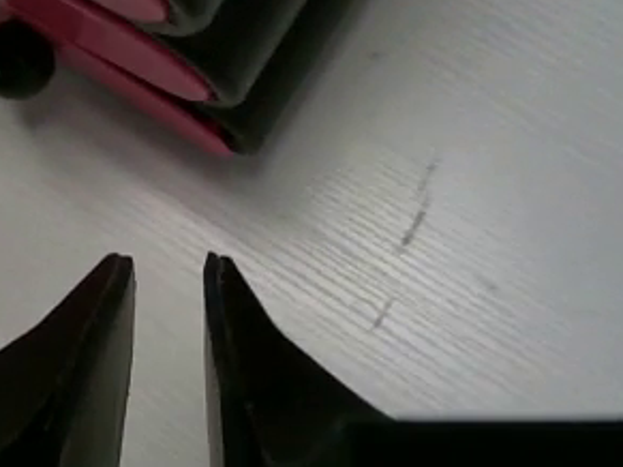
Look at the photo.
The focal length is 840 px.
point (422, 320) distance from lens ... 31.4 cm
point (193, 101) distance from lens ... 27.1 cm
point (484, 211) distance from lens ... 31.9 cm
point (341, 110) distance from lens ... 32.8 cm
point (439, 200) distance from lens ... 32.1 cm
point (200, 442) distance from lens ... 31.1 cm
